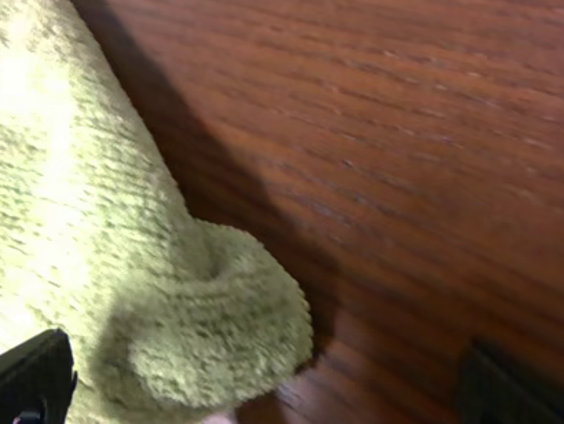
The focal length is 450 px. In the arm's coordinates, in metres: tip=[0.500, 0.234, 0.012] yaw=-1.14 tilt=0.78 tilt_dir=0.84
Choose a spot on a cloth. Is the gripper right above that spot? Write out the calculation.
Cloth: at (14, 230)
Where the gripper would land: (276, 368)
Offset right in the picture ~ -0.089 m
Offset up in the picture ~ 0.039 m
Picture right, in the arm's axes = (cos(yaw), sin(yaw)) = (cos(-1.14), sin(-1.14)) = (0.418, -0.909)
Picture up, in the arm's axes = (-sin(yaw), cos(yaw)) = (0.909, 0.418)
Move = offset right * picture right + offset up * picture up = -0.089 * (0.418, -0.909) + 0.039 * (0.909, 0.418) = (-0.002, 0.097) m
New position = tip + move = (0.500, 0.234) + (-0.002, 0.097) = (0.498, 0.331) m
Distance to move = sqrt((-0.002)**2 + 0.097**2) = 0.097 m
Lined up (within 0.02 m)? 0.097 >= 0.02, so no
